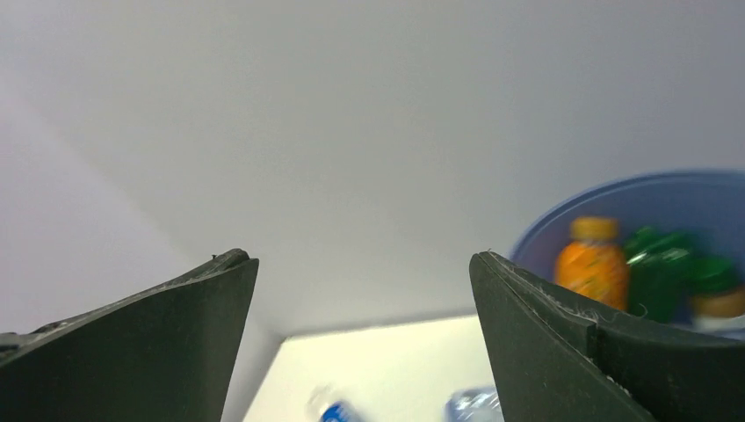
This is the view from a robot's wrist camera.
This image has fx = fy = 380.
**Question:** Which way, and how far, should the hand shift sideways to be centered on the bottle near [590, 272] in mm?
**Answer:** right 225 millimetres

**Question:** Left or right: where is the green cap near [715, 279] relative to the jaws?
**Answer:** right

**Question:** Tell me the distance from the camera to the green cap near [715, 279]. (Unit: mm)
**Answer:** 367 millimetres

